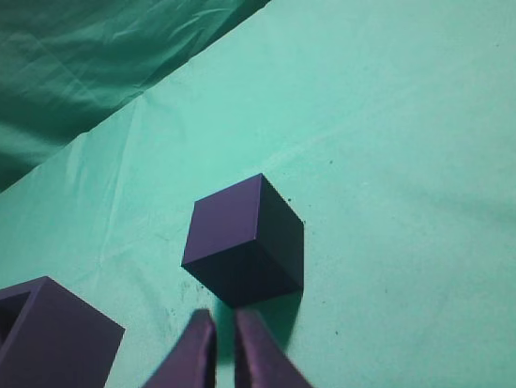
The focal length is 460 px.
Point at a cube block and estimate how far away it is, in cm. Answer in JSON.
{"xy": [243, 240], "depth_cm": 25.4}
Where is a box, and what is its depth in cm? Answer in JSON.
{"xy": [30, 352], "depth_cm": 29.2}
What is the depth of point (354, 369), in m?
0.23
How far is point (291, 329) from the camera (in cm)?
26.6
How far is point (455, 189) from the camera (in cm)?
25.7
